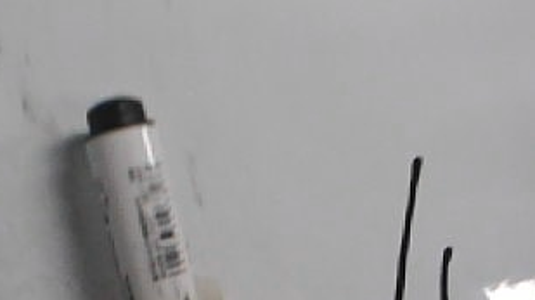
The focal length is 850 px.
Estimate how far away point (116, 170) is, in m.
0.19
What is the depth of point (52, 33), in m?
0.20
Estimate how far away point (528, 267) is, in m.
0.27
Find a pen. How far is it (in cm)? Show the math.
Pixel: (122, 148)
Edge pixels: (124, 287), (189, 271)
Apparent size = √((189 - 124)² + (287 - 271)²) = 67 px
Real size ≈ 1.4 cm
Distance = focal length × real size / apparent size = 850 × 1.4 / 67 = 17.8 cm
